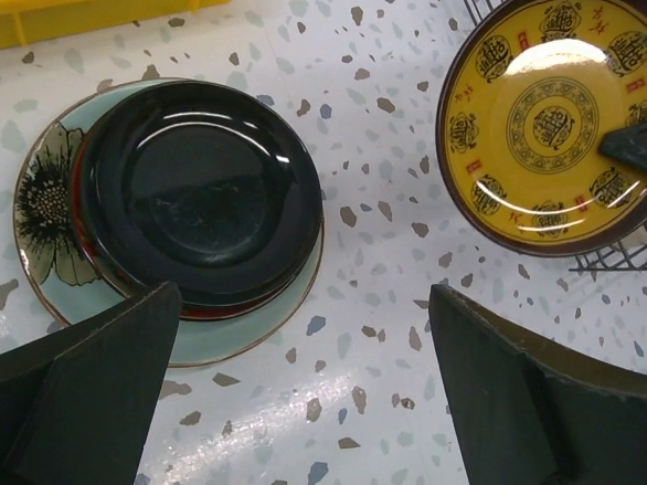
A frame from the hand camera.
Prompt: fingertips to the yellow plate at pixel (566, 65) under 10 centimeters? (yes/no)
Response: No.

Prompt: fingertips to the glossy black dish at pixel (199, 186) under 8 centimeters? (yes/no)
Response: No.

